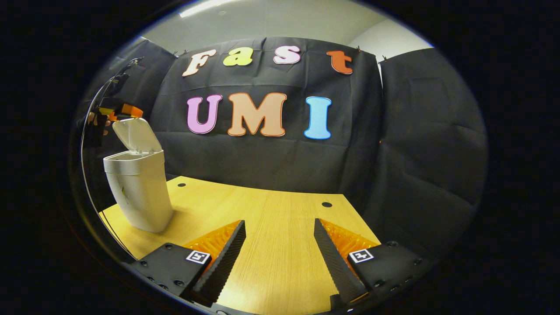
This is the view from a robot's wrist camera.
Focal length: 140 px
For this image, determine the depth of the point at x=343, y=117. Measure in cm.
72.9 cm
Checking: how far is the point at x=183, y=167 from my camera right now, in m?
0.886 m
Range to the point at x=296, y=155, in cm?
81.3 cm
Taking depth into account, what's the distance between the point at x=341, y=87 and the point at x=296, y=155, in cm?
57.4 cm
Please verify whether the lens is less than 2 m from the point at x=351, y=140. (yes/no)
Yes
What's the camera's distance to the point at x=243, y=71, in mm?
713 mm
